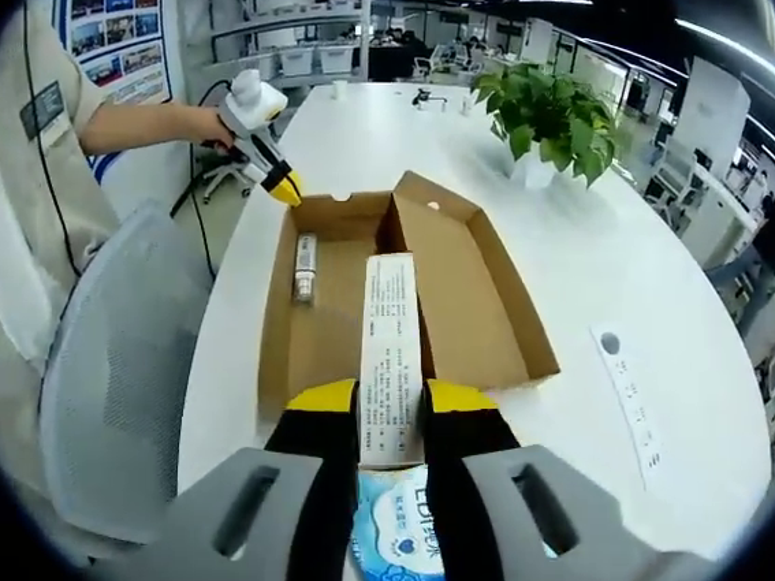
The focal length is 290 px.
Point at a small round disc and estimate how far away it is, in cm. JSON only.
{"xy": [611, 345], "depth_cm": 33.0}
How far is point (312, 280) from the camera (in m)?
0.376
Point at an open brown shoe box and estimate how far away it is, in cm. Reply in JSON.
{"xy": [323, 328], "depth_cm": 34.7}
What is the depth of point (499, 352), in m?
0.306
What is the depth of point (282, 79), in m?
1.950
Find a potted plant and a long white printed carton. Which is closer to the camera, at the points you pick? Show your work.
Potted plant: pixel (548, 111), depth ≈ 46.8 cm
Long white printed carton: pixel (391, 364), depth ≈ 11.9 cm
Compare the depths: 11.9 < 46.8
Answer: long white printed carton
